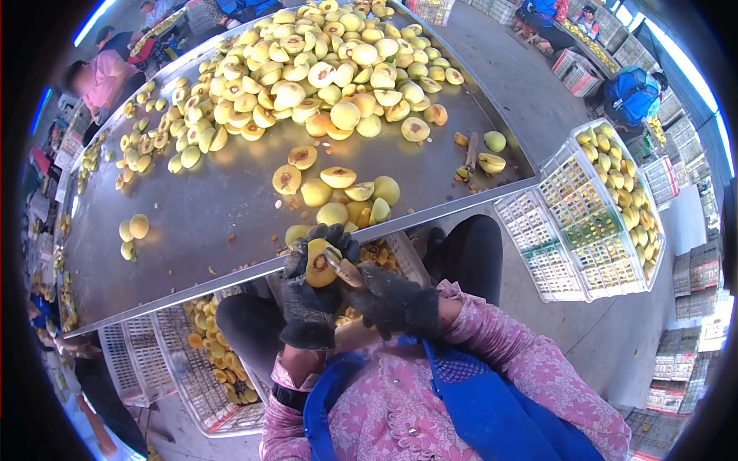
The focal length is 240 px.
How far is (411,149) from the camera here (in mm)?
511

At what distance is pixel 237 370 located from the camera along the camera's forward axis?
0.65 metres

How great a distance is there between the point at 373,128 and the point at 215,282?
0.46 meters

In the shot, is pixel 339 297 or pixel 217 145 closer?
pixel 339 297

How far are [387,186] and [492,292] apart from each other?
0.946 feet

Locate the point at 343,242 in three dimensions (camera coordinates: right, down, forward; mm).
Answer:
(-50, 8, 323)

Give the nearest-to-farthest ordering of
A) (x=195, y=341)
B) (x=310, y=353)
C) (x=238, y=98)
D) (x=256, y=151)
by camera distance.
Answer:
1. (x=310, y=353)
2. (x=238, y=98)
3. (x=256, y=151)
4. (x=195, y=341)

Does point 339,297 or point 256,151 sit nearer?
point 339,297

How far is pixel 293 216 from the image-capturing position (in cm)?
44.2

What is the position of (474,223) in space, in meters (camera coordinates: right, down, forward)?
(0.176, -0.025, 0.415)

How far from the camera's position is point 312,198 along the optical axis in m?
0.43

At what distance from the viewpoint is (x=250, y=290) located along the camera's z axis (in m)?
0.72

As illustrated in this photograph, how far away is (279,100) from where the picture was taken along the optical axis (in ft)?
1.35

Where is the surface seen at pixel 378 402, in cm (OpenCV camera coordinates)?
(-0.2, 17.8, 20.8)

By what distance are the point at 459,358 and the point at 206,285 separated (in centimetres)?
44.7

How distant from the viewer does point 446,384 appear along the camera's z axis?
0.20 metres

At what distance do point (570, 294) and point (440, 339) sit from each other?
72.5 cm

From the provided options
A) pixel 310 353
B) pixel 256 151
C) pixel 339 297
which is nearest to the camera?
pixel 310 353

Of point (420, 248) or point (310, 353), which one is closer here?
point (310, 353)

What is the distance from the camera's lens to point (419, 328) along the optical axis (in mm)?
267

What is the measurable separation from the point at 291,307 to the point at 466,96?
0.67m

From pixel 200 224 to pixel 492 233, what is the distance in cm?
62.5

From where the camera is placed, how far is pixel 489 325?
0.917ft
